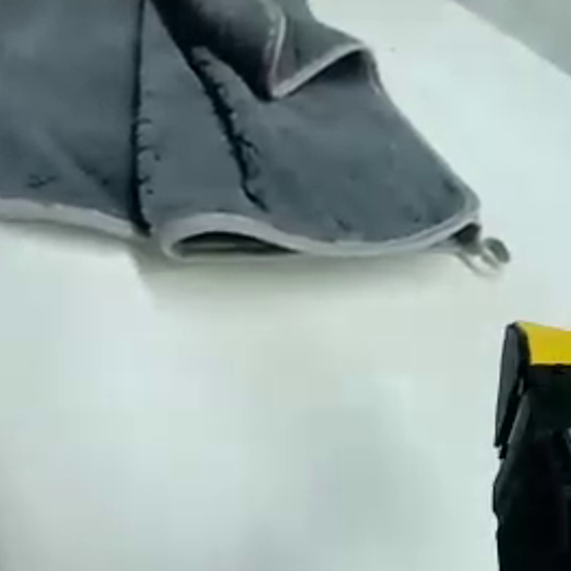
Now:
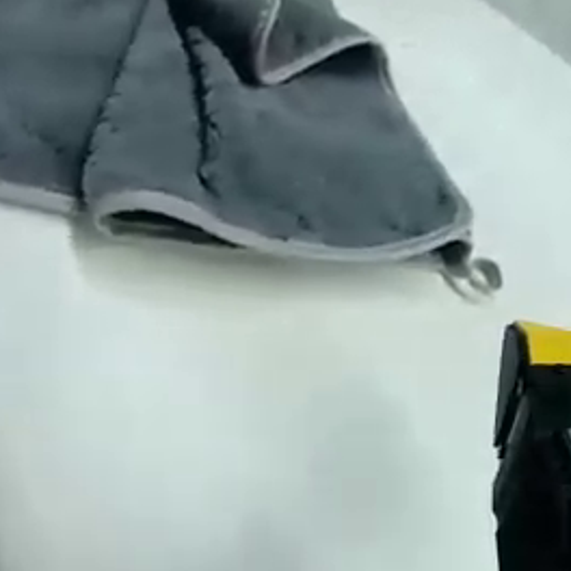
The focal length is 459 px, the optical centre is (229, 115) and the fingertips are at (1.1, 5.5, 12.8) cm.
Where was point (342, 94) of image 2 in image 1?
[340, 99]
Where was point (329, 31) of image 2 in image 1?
[322, 41]
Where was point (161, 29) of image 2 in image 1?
[163, 49]
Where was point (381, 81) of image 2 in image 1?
[371, 83]
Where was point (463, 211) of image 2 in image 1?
[470, 199]
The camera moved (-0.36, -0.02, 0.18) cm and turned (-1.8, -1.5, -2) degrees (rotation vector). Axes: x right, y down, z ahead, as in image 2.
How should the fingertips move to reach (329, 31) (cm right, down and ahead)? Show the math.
Same point in image 1: (322, 41)
Lens distortion: small
With the camera's turn undone = (322, 41) rotated by (1.8, 1.5, 2) degrees = (338, 29)
Shift in x = 338 - 329 = 9 px, too small to triangulate
Depth by eye ≈ 25.7 cm
Right of the camera ≈ 5.8 cm
Down from the camera ≈ -4.9 cm
From the fingertips = (right, down, depth) - fingertips = (5.8, -4.9, 25.7) - (1.1, 5.5, 12.8) = (4.7, -10.4, 12.9) cm
Between the fingers? no
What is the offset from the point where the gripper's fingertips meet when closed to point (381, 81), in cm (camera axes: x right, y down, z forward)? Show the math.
Same point in image 1: (371, 83)
Lens distortion: small
With the camera's turn undone = (371, 83) rotated by (1.8, 1.5, 2) degrees = (386, 73)
Shift in y = 73 - 81 = -8 px, too small to triangulate
Depth by eye ≈ 25.8 cm
Right of the camera ≈ 8.9 cm
Down from the camera ≈ -2.0 cm
From the fingertips = (right, down, depth) - fingertips = (8.9, -2.0, 25.8) - (1.1, 5.5, 12.8) = (7.8, -7.5, 13.0) cm
Between the fingers? no
